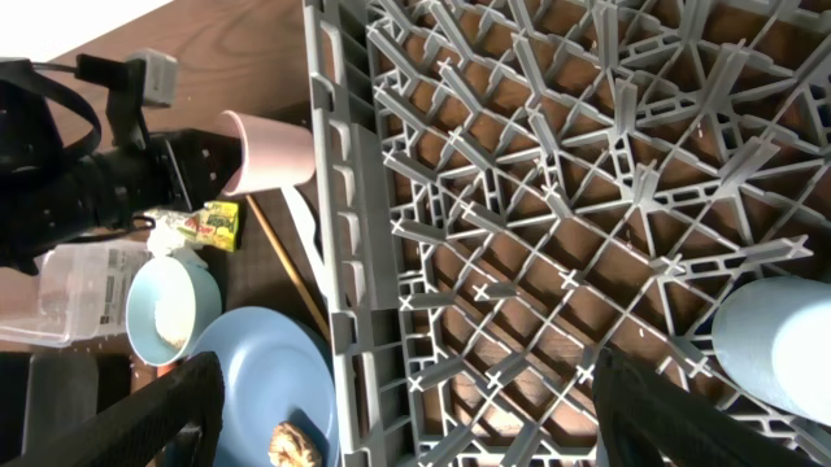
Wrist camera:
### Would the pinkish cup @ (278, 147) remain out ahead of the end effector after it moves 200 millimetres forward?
yes

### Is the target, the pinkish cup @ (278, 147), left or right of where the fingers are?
left

